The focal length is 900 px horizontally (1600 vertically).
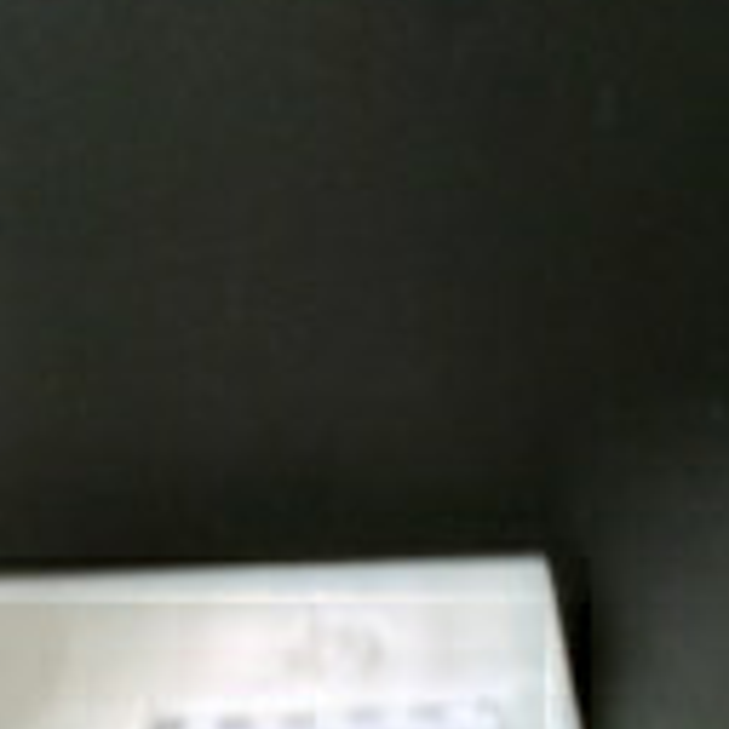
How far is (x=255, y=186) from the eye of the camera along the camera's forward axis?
0.083 m

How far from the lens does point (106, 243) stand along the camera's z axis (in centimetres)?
8.5

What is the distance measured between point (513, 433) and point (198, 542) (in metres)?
0.031

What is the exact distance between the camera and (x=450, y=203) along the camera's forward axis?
3.25 inches

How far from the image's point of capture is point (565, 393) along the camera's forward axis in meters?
0.085

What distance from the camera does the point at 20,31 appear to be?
0.269 ft

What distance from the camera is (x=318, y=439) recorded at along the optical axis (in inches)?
3.42

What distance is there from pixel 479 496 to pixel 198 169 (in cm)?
3.1

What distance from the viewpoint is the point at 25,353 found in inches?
3.42

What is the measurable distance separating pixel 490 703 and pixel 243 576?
29 mm

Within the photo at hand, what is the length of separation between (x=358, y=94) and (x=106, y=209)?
0.078 feet

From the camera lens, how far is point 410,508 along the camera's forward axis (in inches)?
3.44

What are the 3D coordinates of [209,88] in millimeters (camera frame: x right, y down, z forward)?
(-14, -14, 82)

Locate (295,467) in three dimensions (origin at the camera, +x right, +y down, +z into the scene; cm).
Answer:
(-0.7, 0.6, 8.7)

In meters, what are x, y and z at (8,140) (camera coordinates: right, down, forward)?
(-0.032, -0.011, 0.084)

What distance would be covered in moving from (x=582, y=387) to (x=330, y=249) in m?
0.025

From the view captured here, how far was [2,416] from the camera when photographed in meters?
0.088
